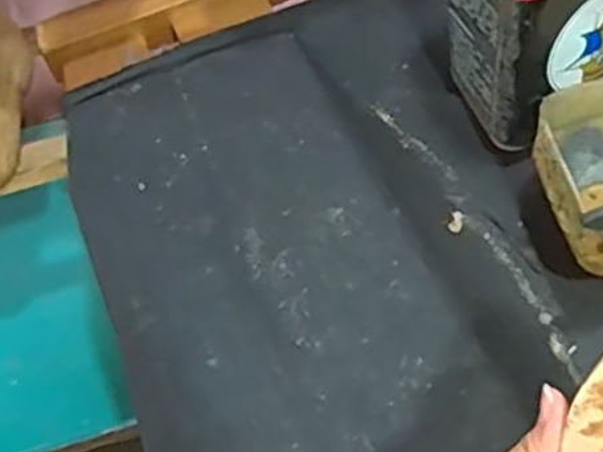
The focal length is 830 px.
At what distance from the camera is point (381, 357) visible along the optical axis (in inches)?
21.16

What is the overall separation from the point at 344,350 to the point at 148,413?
131 millimetres

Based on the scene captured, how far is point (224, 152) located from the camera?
2.153 ft

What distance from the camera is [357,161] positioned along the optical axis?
0.631 meters

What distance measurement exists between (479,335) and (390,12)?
0.327 metres

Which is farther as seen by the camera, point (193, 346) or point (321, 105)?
point (321, 105)

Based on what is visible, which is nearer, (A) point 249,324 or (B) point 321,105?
(A) point 249,324

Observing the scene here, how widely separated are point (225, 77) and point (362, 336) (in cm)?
26.4

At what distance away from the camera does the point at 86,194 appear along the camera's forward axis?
0.647 meters

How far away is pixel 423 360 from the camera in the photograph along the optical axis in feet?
1.741

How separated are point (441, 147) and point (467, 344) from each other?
201 mm

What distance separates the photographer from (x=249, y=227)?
0.610 meters

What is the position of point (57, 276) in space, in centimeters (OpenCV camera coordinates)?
(-26.9, 5.6, 91.5)

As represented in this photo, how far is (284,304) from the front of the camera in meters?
0.570

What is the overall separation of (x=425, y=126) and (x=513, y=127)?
4.04 inches

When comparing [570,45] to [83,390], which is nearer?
[570,45]

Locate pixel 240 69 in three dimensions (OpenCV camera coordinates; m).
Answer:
(-0.051, -0.131, 0.694)

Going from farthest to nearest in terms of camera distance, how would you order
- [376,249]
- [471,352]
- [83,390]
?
[83,390]
[376,249]
[471,352]

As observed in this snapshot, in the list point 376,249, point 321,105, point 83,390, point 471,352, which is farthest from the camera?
point 83,390

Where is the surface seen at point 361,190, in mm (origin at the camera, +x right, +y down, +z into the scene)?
(44, -26, 614)

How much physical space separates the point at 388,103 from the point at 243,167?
0.475 feet

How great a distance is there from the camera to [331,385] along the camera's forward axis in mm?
531

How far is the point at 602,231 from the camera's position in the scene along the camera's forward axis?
492mm
